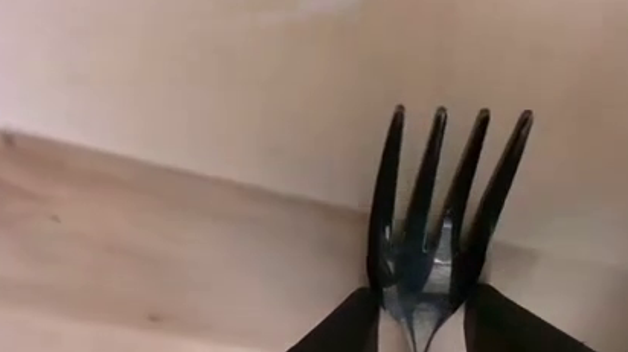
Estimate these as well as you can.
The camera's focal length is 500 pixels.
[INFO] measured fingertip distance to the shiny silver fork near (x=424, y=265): 2 cm
